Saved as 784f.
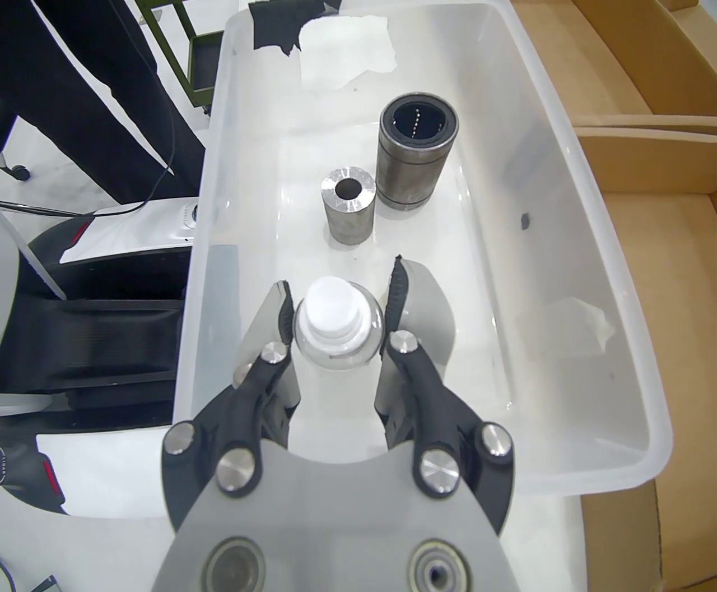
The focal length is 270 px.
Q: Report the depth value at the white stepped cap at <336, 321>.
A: That's 9.3cm.
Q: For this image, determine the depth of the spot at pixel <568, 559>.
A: Its depth is about 15.8cm.
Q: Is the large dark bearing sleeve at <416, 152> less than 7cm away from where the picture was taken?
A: no
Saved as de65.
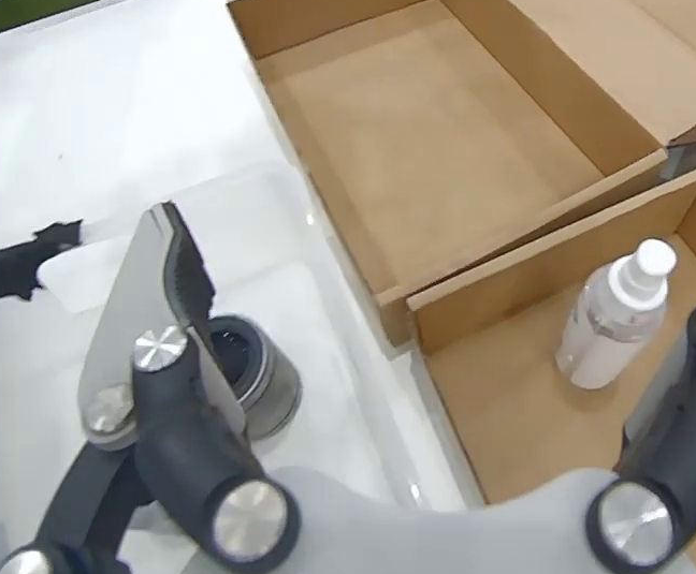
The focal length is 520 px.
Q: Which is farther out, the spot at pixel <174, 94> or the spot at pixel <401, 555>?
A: The spot at pixel <174, 94> is deeper.
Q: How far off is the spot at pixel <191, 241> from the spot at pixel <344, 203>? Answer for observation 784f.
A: I'd say 43.8cm.
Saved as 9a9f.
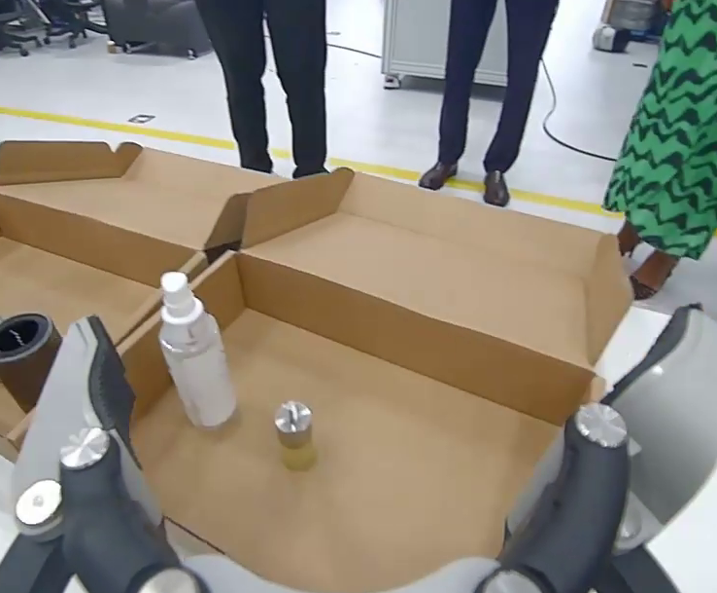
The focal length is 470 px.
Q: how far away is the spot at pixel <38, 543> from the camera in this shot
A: About 7.7cm from the camera.
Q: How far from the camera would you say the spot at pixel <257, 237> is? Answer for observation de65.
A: The camera is 34.9cm from the spot at pixel <257, 237>.
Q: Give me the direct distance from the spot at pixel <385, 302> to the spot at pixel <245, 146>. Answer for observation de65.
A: 22.7cm or so.
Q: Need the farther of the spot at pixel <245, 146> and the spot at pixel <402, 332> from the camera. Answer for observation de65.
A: That would be the spot at pixel <245, 146>.
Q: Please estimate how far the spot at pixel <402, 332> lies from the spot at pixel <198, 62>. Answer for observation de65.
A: Around 34.8cm, point to point.
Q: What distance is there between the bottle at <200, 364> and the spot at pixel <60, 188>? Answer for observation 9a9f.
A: ~39.3cm
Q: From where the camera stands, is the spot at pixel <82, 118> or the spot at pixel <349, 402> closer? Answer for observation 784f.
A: The spot at pixel <349, 402> is the nearer one.
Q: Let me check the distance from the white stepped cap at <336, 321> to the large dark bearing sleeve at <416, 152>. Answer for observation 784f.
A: approx 12.9cm
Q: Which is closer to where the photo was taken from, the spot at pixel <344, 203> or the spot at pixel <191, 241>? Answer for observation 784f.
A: The spot at pixel <344, 203> sits closer.
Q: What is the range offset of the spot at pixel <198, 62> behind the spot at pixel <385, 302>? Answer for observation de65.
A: Depth difference is 21.6cm.
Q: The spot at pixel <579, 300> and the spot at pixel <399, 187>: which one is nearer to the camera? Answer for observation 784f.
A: The spot at pixel <579, 300>, it seems.
